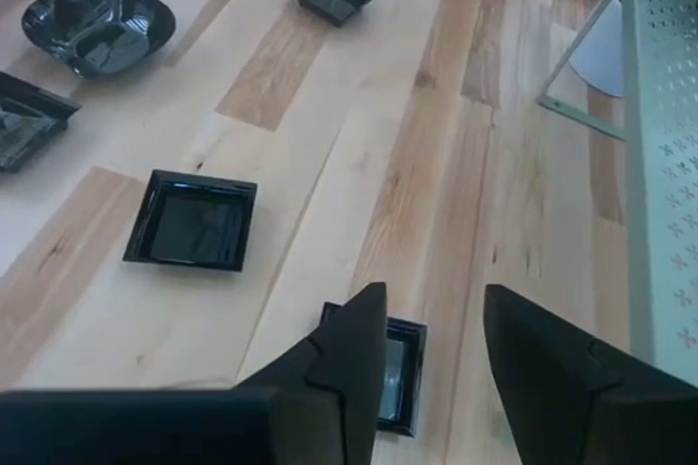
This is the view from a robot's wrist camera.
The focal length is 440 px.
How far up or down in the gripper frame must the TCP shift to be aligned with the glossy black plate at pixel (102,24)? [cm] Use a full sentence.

The gripper's vertical error to the glossy black plate at pixel (102,24), expressed in its own frame, is 8.3 centimeters up.

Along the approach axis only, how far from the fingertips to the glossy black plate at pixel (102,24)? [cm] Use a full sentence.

The along-axis distance from the fingertips to the glossy black plate at pixel (102,24) works out to 24.1 centimeters.

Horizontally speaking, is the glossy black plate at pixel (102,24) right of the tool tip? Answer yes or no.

No.

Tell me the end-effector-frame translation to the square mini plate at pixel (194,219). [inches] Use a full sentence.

Measured from the fingertips in the end effector's frame, the square mini plate at pixel (194,219) lies 5.2 inches to the left, 1.3 inches down and 6.0 inches forward.

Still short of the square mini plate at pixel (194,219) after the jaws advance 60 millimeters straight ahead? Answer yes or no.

Yes.

